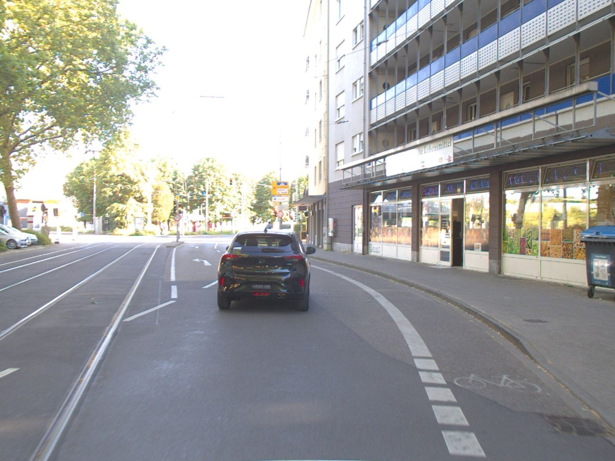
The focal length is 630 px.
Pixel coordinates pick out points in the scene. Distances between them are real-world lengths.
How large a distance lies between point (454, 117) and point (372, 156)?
18.9 feet

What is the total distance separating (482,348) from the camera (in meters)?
8.49

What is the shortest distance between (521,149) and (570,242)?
9.39 ft

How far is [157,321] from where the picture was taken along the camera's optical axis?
1026 centimetres

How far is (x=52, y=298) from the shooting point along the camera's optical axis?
13318 millimetres

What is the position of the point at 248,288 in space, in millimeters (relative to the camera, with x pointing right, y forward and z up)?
(-1005, 10818, -958)

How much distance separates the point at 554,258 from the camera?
16.7 m

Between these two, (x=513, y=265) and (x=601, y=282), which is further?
(x=513, y=265)

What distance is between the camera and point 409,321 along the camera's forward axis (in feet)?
35.0

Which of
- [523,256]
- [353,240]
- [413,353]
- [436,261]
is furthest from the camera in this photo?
[353,240]

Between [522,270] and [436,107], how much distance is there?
10738 mm

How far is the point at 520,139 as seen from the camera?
50.1 feet

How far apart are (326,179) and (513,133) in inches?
878

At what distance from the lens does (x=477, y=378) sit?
6885mm

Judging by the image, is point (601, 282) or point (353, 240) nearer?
point (601, 282)

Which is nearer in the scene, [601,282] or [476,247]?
[601,282]

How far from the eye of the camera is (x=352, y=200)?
34.4 metres

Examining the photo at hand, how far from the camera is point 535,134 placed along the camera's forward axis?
49.5 feet

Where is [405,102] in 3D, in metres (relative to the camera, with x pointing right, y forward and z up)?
(4.15, 26.89, 5.20)

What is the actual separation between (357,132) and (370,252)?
20.9 feet

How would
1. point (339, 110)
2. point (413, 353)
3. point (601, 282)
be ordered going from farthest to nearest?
point (339, 110) → point (601, 282) → point (413, 353)

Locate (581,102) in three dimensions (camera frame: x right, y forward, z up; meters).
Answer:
(6.66, 15.55, 2.97)

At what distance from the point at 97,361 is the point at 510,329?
230 inches
